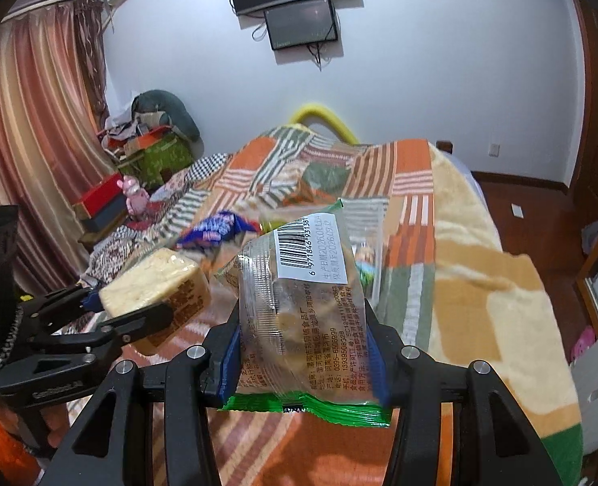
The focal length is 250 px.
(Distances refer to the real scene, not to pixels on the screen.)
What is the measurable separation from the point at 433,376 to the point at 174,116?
6.375 ft

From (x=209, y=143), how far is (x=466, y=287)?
6.290 ft

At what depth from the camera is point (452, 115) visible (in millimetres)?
1218

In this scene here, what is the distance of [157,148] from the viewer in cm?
142.8

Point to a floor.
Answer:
(521, 203)

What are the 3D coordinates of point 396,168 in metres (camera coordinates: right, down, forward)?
(0.259, -0.197, 0.607)

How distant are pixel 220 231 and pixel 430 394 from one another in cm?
26.7

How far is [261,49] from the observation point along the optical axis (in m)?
1.21

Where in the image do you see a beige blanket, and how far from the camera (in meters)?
(489, 284), 0.228 meters

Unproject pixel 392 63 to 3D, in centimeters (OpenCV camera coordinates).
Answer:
(54.5, -105.7, 111.7)

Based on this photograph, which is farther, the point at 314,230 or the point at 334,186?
the point at 334,186

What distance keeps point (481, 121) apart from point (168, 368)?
6.091ft

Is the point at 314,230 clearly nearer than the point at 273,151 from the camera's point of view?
Yes

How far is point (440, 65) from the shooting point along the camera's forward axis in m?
1.03

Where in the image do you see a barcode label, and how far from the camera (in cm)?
[311,251], 10.1 cm

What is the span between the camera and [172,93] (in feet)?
4.67

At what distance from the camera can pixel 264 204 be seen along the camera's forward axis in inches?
21.80

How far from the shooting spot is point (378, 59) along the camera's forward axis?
1121mm

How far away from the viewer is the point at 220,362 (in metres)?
0.07

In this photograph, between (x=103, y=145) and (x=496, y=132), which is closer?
(x=496, y=132)
